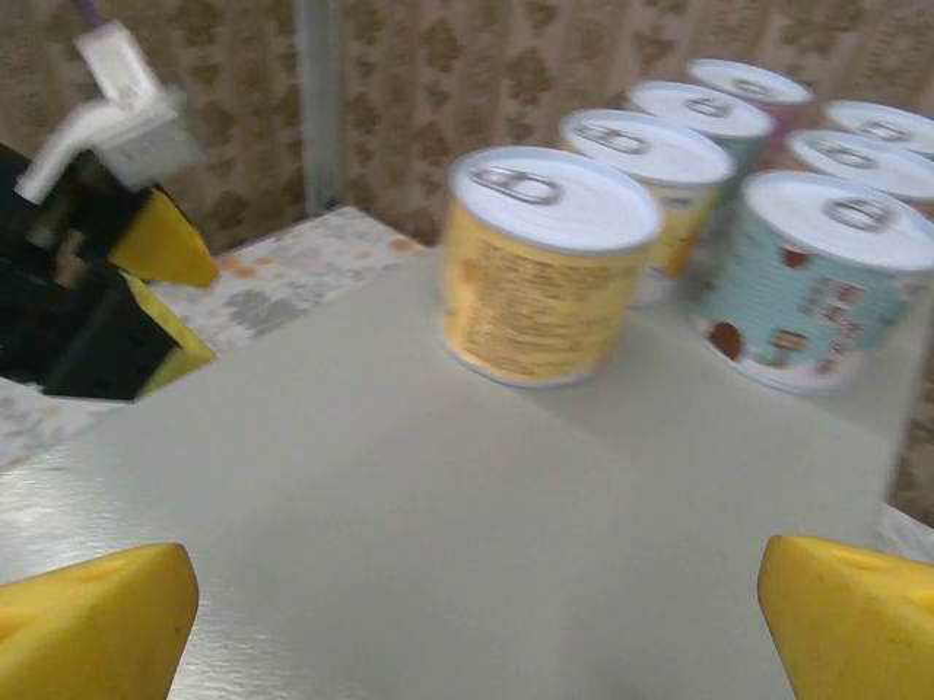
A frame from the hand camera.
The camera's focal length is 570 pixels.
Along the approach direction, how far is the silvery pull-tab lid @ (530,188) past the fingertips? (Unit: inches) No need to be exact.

6

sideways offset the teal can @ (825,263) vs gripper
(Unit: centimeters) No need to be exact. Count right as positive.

+12

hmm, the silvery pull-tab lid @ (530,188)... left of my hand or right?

right

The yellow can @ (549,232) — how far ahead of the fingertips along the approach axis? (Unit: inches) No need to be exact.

4

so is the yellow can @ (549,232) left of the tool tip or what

No

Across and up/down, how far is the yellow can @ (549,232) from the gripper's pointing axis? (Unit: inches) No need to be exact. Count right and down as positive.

(+1, -1)

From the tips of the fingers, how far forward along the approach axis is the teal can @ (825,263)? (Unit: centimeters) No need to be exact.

12

